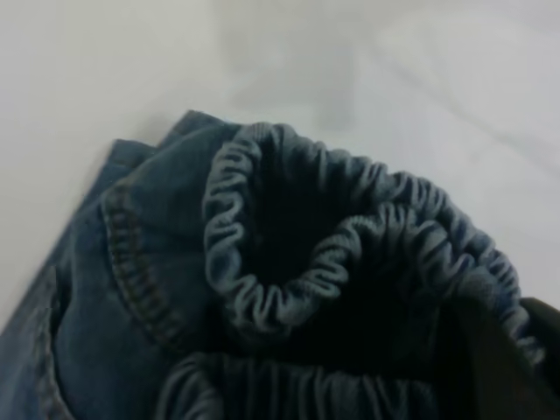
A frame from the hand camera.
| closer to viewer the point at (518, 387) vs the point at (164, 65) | point at (518, 387) |
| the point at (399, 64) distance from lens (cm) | 38.4 |
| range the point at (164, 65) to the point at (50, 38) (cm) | 7.2 |
